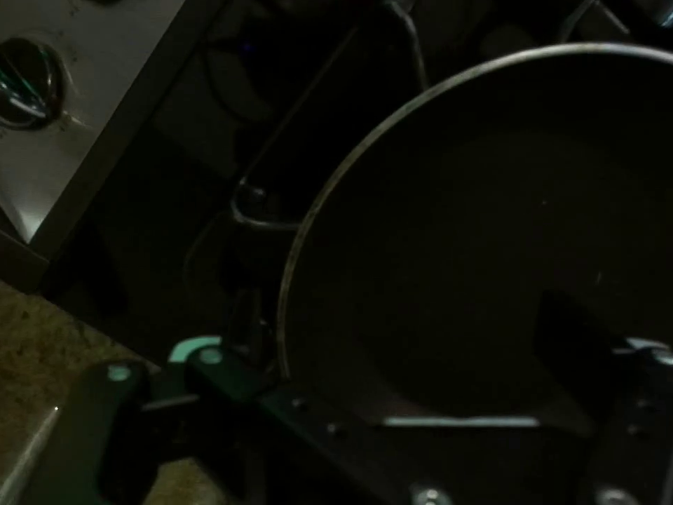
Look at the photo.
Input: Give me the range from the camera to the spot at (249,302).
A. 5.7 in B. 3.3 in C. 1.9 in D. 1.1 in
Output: A
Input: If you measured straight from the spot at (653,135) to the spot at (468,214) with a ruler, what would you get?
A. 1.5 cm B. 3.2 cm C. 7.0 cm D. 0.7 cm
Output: C
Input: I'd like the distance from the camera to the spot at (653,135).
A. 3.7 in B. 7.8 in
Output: B
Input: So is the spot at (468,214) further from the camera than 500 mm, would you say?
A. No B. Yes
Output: A
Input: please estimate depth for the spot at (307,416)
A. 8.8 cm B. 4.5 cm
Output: A
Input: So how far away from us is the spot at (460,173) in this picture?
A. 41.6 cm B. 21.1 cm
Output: B
